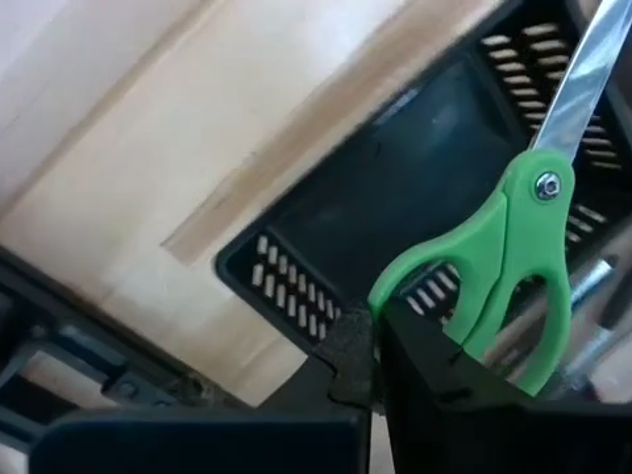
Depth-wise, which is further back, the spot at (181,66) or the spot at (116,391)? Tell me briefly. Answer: The spot at (116,391) is farther.
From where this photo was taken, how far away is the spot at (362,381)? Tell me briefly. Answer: It's 6.5 centimetres away.
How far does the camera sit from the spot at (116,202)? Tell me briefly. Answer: Somewhere near 19.1 centimetres.
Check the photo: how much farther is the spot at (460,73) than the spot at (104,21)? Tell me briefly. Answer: That's about 2.6 centimetres.
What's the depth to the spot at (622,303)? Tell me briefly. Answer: It's roughly 26.1 centimetres from the lens.
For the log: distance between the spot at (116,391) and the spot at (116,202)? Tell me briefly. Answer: Straight line: 8.9 centimetres.
